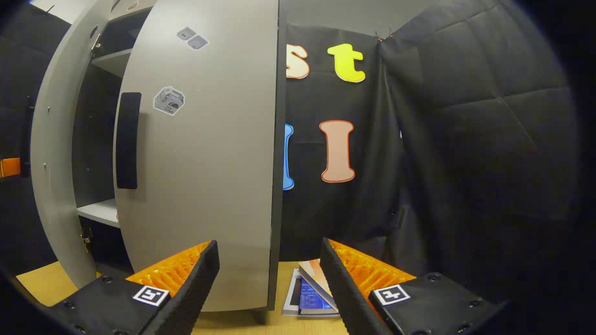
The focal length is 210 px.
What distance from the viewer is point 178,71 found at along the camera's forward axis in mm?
254

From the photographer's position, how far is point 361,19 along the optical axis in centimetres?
91.9

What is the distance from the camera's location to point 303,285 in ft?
1.796

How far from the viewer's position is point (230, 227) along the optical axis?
30.6cm

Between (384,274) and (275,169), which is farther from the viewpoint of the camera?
(275,169)

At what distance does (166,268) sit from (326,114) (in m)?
0.909

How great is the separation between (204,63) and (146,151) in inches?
7.31

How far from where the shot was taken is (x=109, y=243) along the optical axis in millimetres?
384

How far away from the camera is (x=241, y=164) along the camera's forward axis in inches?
12.05

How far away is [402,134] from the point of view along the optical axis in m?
0.865

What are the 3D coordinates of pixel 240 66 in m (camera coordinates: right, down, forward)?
(-0.090, -0.189, 0.291)

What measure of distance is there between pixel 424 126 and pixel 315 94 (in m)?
0.515

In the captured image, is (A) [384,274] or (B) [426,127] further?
(B) [426,127]

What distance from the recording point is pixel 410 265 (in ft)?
2.551

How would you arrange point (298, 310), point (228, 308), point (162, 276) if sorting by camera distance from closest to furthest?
point (162, 276)
point (228, 308)
point (298, 310)

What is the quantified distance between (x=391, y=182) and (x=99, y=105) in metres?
1.173

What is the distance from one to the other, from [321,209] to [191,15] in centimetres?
92.3

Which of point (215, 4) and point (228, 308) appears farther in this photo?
point (228, 308)

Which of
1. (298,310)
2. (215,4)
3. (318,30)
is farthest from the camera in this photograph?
(318,30)

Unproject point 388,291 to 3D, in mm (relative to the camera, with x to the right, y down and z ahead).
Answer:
(44, 64, 71)

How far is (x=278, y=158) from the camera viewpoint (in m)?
0.325

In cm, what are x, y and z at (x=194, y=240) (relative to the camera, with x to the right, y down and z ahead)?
(-16.2, 13.8, 28.5)

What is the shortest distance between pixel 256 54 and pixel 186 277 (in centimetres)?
35.9
